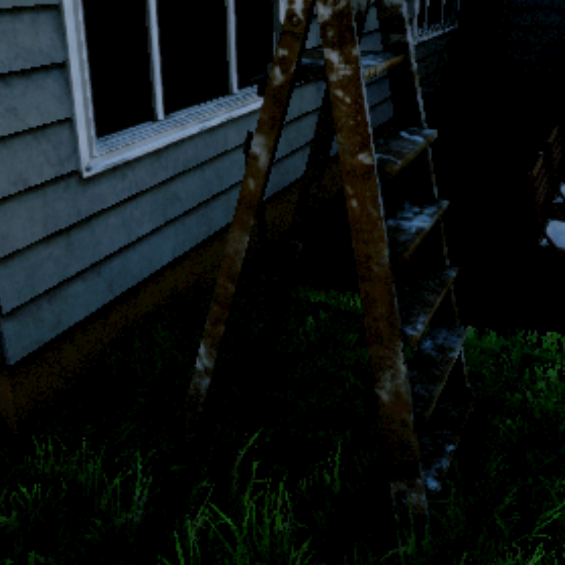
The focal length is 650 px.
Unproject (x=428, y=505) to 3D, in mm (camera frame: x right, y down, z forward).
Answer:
(558, 797, 2595)

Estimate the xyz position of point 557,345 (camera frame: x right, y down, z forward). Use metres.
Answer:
(1.62, 0.34, 3.80)

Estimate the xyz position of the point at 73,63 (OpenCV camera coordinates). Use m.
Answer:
(-0.93, -0.99, 2.85)

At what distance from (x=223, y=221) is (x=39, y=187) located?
1.52 meters

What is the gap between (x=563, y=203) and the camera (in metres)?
4.54

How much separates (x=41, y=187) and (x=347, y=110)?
5.02 ft

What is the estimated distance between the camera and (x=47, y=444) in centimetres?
327

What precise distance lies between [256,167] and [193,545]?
1464mm

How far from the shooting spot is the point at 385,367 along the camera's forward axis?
2397 mm

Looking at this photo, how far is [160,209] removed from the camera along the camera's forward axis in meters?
3.67

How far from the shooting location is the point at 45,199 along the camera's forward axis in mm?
2950

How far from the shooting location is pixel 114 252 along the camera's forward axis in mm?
3449

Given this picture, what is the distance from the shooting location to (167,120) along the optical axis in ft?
11.7

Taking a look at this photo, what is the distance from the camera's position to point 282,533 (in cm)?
268

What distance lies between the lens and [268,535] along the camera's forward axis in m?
2.67
